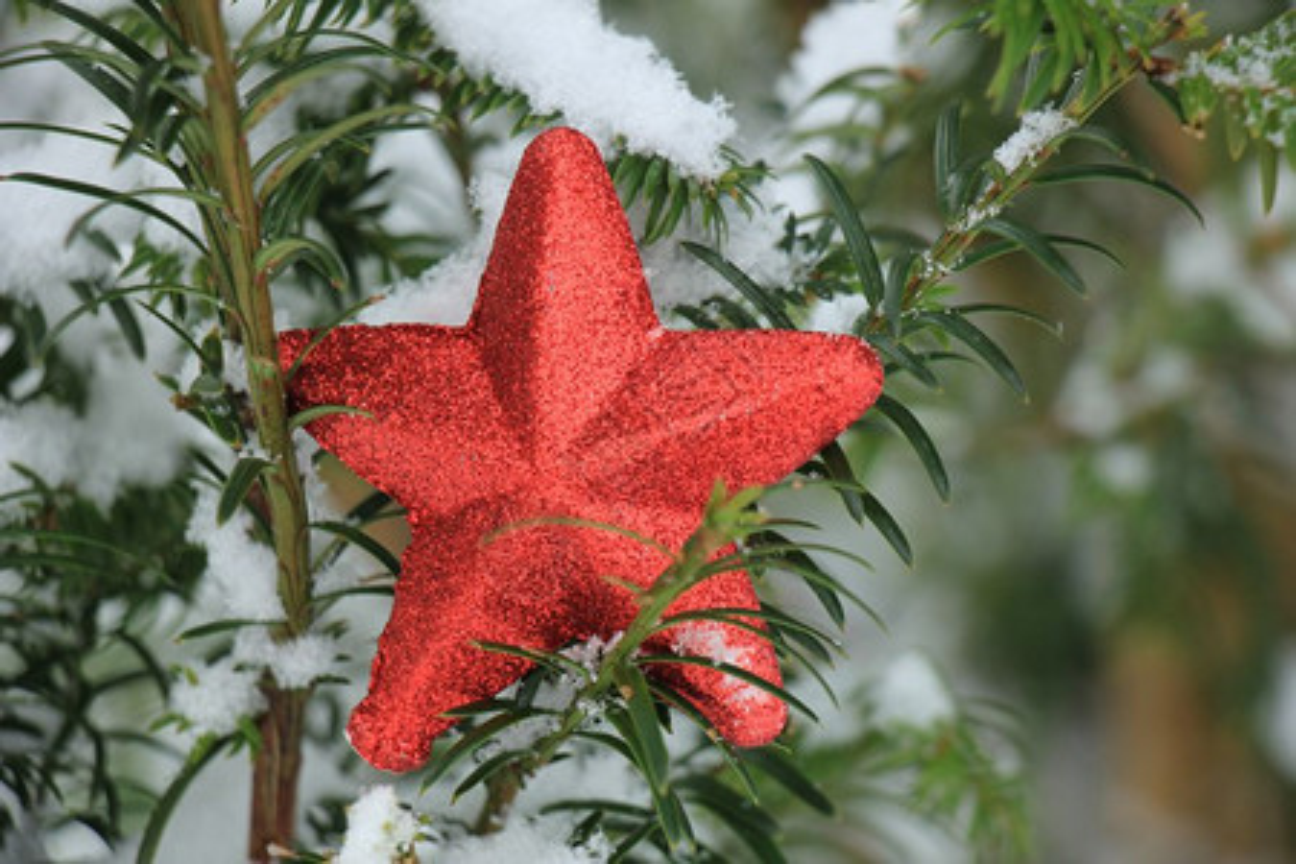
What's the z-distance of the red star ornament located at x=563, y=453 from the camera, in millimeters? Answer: The camera is 310 millimeters from the red star ornament located at x=563, y=453.
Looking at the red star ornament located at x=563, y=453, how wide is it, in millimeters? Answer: Looks like 98 millimeters.
